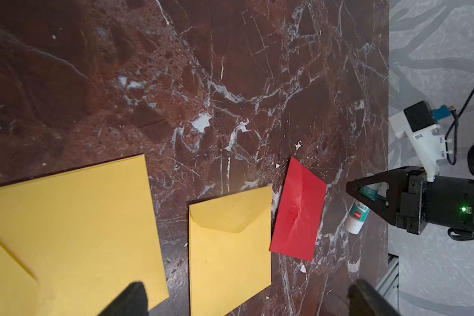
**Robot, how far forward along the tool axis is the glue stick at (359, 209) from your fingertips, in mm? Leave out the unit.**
257

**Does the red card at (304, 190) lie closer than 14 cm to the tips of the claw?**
no

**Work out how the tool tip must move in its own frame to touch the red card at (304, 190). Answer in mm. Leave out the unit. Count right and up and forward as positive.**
+77, -116, +224

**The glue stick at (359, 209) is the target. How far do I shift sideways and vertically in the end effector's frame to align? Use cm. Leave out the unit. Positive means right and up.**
+17.7, -17.4

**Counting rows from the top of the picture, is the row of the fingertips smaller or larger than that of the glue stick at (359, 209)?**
larger

